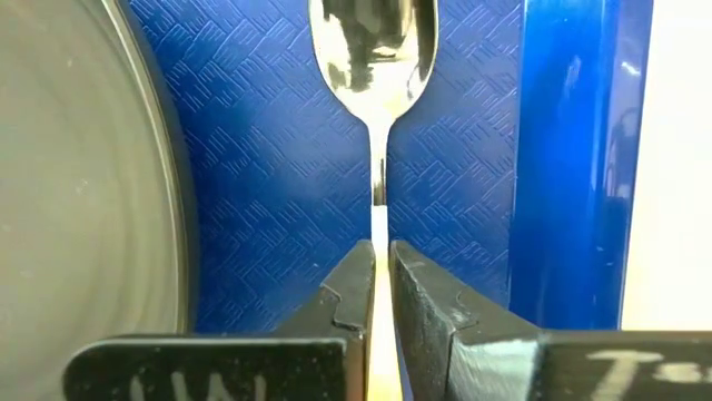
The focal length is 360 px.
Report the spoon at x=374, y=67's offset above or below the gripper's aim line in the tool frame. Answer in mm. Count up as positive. 55
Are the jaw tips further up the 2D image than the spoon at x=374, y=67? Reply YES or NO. NO
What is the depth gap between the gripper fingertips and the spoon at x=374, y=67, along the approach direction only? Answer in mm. 14
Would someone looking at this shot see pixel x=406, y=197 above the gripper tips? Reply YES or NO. YES
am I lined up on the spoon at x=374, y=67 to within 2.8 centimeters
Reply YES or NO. NO
